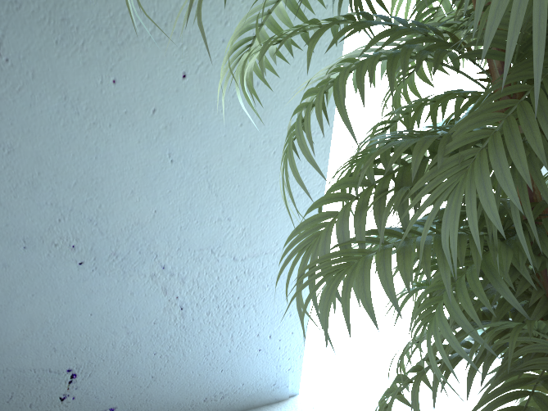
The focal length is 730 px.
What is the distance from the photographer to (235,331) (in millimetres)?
2457

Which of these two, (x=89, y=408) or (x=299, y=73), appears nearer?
(x=299, y=73)

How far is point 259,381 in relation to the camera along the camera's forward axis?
271 centimetres

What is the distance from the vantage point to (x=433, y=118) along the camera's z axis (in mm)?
1059

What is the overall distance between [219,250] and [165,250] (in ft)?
0.55

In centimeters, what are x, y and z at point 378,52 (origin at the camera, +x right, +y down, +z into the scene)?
(12, -18, 86)

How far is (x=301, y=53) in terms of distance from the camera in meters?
1.77

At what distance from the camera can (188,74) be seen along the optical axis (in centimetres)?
171

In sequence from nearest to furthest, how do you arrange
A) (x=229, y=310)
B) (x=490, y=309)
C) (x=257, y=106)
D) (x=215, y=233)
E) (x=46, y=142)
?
(x=490, y=309) → (x=46, y=142) → (x=257, y=106) → (x=215, y=233) → (x=229, y=310)

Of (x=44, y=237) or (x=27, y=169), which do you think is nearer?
(x=27, y=169)

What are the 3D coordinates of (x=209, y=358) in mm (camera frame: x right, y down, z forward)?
(-220, 520, 2507)

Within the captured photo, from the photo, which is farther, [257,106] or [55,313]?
[55,313]

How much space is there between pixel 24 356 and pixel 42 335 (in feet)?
0.33

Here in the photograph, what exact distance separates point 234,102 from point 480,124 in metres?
1.12

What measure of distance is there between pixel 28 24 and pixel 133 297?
936 millimetres

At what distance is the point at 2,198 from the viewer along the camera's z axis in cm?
178

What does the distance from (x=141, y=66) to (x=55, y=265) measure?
0.65 meters

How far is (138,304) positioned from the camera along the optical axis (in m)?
2.20

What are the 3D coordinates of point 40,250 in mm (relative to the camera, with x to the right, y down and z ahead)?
(-612, 116, 1933)

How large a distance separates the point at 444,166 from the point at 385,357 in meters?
2.43

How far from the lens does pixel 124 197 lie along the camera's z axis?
190cm

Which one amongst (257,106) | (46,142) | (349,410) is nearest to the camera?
(46,142)

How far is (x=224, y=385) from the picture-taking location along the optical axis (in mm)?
2651
